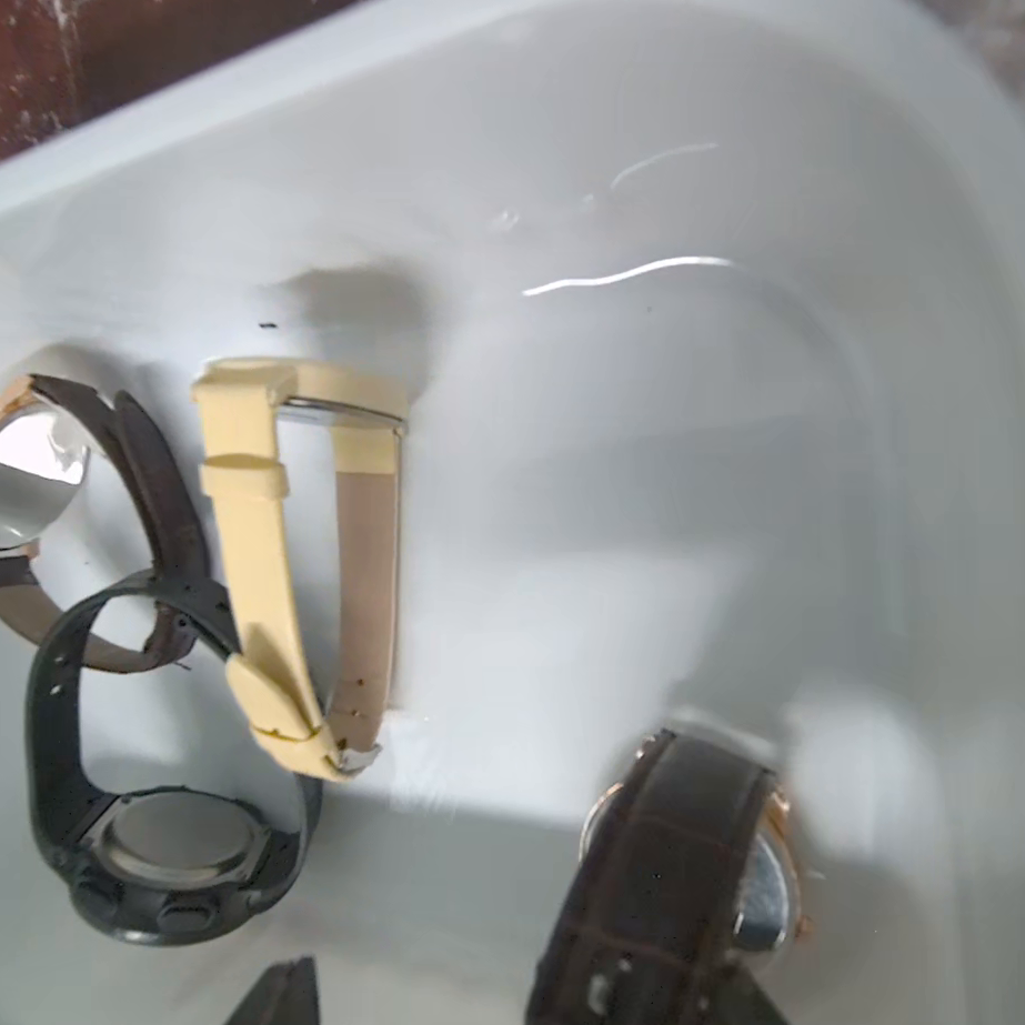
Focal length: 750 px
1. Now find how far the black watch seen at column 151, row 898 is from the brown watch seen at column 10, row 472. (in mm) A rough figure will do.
Approximately 99 mm.
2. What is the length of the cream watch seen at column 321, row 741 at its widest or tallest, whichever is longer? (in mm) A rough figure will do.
Approximately 72 mm.
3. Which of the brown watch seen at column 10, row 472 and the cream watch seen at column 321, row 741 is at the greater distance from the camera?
The brown watch.
